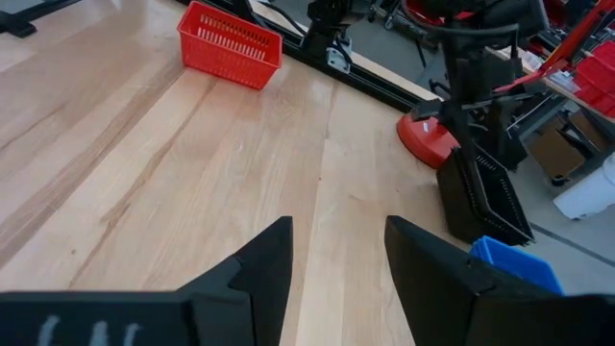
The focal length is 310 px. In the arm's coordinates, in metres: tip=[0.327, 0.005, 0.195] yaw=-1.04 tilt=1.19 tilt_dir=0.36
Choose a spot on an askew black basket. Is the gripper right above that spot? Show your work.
Askew black basket: at (483, 210)
Going straight down, the gripper lands: below the picture
Offset right in the picture ≈ 0.305 m
Offset up in the picture ≈ 0.206 m
Picture right, in the arm's axes = (cos(yaw), sin(yaw)) = (cos(-1.04), sin(-1.04)) = (0.506, -0.862)
Picture up, in the arm's axes = (-sin(yaw), cos(yaw)) = (0.862, 0.506)
Move = offset right × picture right + offset up × picture up = 0.305 × (0.506, -0.862) + 0.206 × (0.862, 0.506) = (0.332, -0.159) m
Target = tip + move = (0.327, 0.005) + (0.332, -0.159) = (0.659, -0.154) m
Length of the move = √(0.332² + (-0.159)²) = 0.368 m
Lined up (within 0.02 m)? 0.368 ≥ 0.02, so no
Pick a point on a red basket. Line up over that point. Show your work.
Red basket: at (221, 47)
Going straight down, the gripper lands: below the picture
Offset right in the picture ≈ -0.088 m
Offset up in the picture ≈ 0.373 m
Picture right, in the arm's axes = (cos(yaw), sin(yaw)) = (cos(-1.04), sin(-1.04)) = (0.506, -0.862)
Picture up, in the arm's axes = (-sin(yaw), cos(yaw)) = (0.862, 0.506)
Move = offset right × picture right + offset up × picture up = -0.088 × (0.506, -0.862) + 0.373 × (0.862, 0.506) = (0.277, 0.265) m
Target = tip + move = (0.327, 0.005) + (0.277, 0.265) = (0.604, 0.270) m
Length of the move = √(0.277² + 0.265²) = 0.383 m
Lined up before moving (within 0.02 m)? 0.383 ≥ 0.02, so no
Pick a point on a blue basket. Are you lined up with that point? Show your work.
Blue basket: at (501, 255)
Going straight down, the gripper lands: below the picture
Offset right in the picture ≈ 0.315 m
Offset up in the picture ≈ 0.145 m
Picture right, in the arm's axes = (cos(yaw), sin(yaw)) = (cos(-1.04), sin(-1.04)) = (0.506, -0.862)
Picture up, in the arm's axes = (-sin(yaw), cos(yaw)) = (0.862, 0.506)
Move = offset right × picture right + offset up × picture up = 0.315 × (0.506, -0.862) + 0.145 × (0.862, 0.506) = (0.284, -0.198) m
Target = tip + move = (0.327, 0.005) + (0.284, -0.198) = (0.611, -0.193) m
Length of the move = √(0.284² + (-0.198)²) = 0.346 m
Lined up (within 0.02 m)? 0.346 ≥ 0.02, so no
